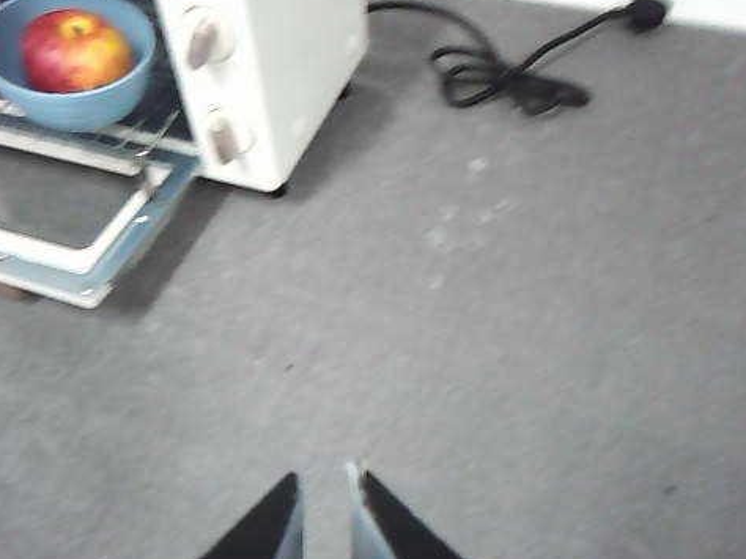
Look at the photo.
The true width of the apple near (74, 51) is 3 inches.
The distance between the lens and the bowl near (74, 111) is 19 inches.
